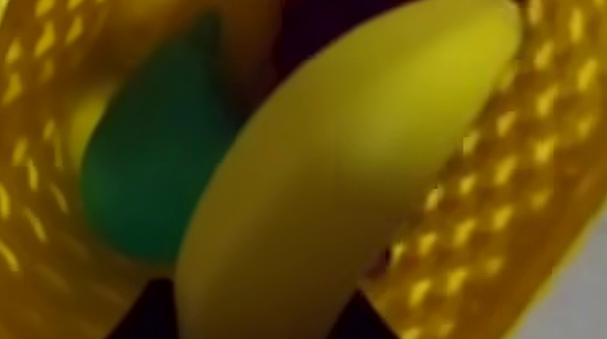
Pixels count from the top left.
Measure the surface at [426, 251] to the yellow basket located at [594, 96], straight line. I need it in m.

0.088

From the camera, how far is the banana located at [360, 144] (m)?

0.087

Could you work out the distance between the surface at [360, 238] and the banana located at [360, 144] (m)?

0.015

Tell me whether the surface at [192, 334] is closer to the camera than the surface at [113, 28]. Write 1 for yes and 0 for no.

1

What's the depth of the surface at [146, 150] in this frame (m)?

0.204

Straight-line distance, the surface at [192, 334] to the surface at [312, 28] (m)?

0.137

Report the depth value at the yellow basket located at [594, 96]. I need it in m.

0.191

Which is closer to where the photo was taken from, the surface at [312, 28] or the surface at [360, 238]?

surface at [360, 238]

